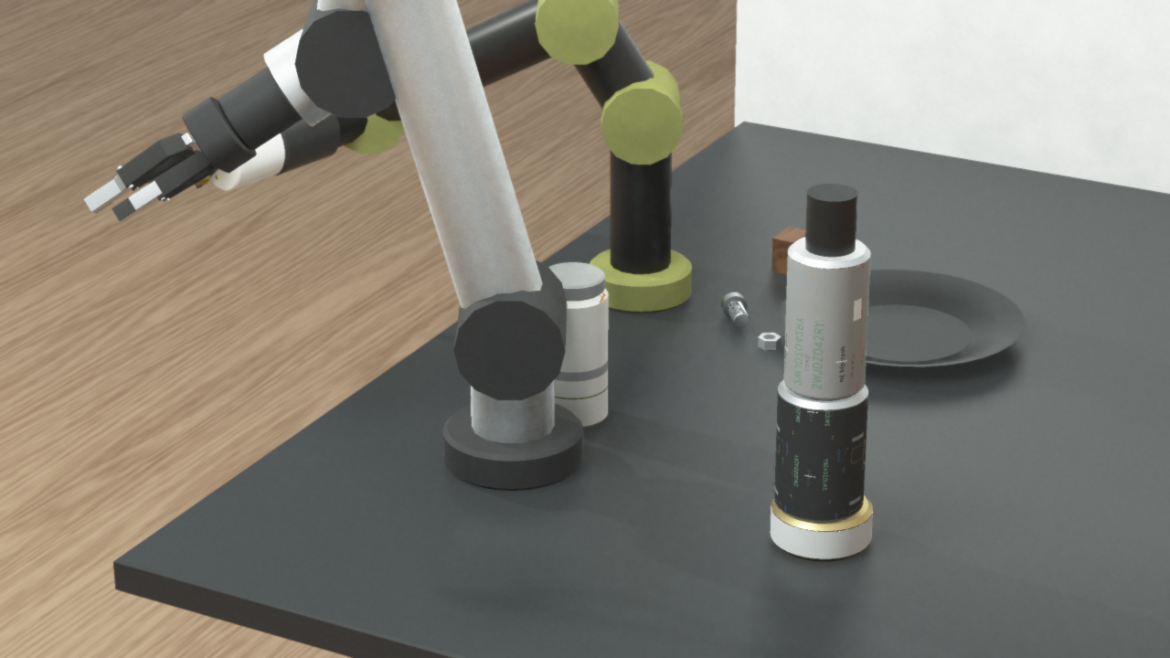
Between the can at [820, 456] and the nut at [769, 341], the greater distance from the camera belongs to the nut.
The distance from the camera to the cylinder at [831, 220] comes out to 6.8 feet.
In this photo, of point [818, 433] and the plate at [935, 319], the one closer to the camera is point [818, 433].
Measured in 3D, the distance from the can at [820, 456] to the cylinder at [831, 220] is 0.7 feet.
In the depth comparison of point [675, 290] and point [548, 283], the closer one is point [548, 283].
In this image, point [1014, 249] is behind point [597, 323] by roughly 1.4 feet.
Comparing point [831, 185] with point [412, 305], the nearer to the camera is point [831, 185].
